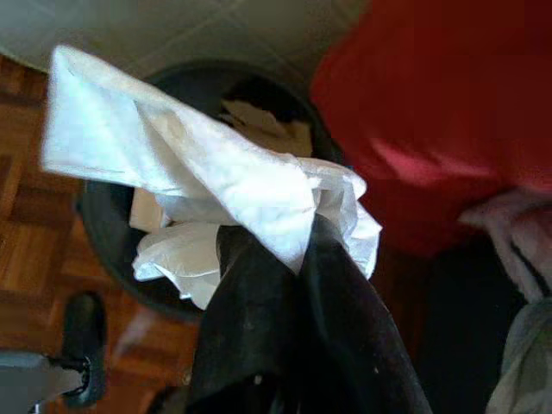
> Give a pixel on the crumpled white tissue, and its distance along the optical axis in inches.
column 199, row 172, 2.5 in
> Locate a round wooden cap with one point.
No round wooden cap in view, so I can't say.
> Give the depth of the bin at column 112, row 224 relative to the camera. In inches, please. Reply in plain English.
The camera depth at the bin at column 112, row 224 is 15.4 in.
